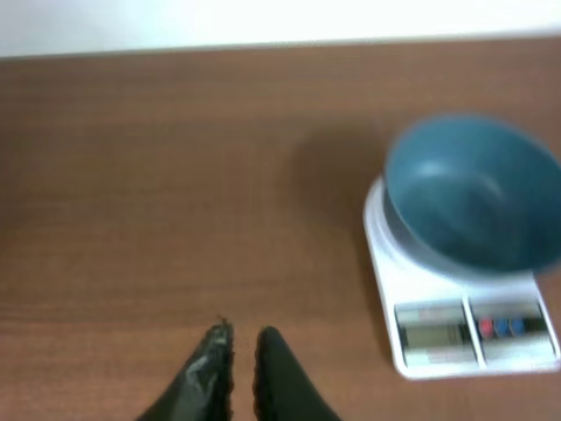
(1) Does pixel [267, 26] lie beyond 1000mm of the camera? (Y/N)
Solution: N.
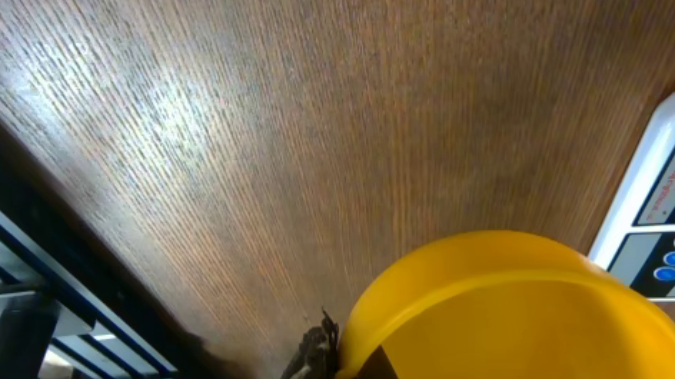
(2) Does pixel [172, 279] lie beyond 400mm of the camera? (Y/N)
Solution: N.
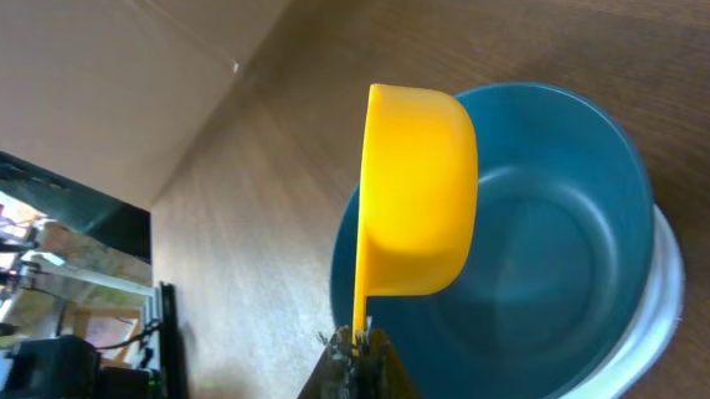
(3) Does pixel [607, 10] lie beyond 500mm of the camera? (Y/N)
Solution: N.
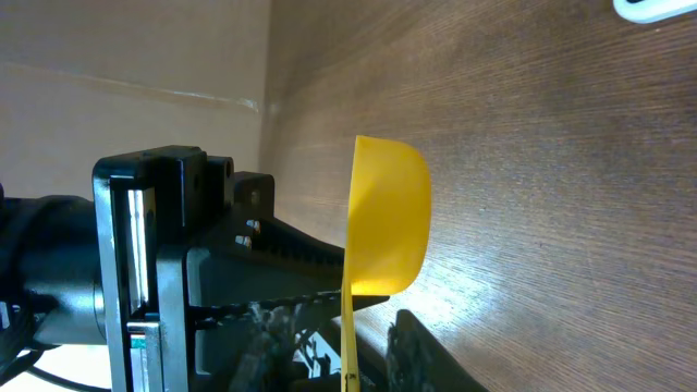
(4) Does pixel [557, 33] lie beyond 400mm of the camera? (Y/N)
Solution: N.
